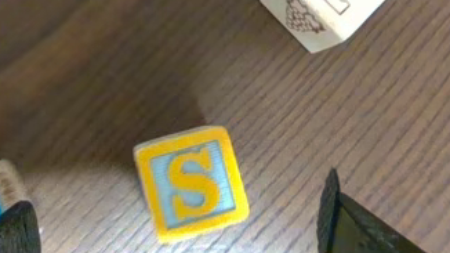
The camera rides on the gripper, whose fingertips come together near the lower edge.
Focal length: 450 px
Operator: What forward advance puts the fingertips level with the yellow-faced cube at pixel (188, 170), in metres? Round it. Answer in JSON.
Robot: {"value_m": 0.04}
